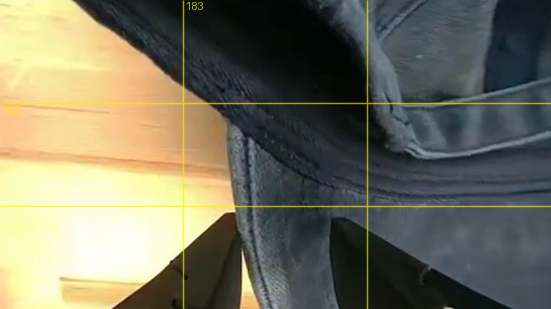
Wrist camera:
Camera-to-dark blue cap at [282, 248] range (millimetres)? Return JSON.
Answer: {"estimate_mm": 112}
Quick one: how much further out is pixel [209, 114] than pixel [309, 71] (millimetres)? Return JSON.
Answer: {"estimate_mm": 31}
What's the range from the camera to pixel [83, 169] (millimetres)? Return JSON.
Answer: {"estimate_mm": 141}
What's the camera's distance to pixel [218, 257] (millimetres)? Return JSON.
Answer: {"estimate_mm": 78}
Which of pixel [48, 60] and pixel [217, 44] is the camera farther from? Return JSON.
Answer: {"estimate": "pixel [48, 60]"}
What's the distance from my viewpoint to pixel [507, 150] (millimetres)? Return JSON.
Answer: {"estimate_mm": 123}
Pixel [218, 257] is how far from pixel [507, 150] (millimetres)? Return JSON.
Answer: {"estimate_mm": 94}
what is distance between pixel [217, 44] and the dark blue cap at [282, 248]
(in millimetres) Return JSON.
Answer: {"estimate_mm": 57}
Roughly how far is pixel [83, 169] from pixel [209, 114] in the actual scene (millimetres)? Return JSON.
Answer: {"estimate_mm": 51}
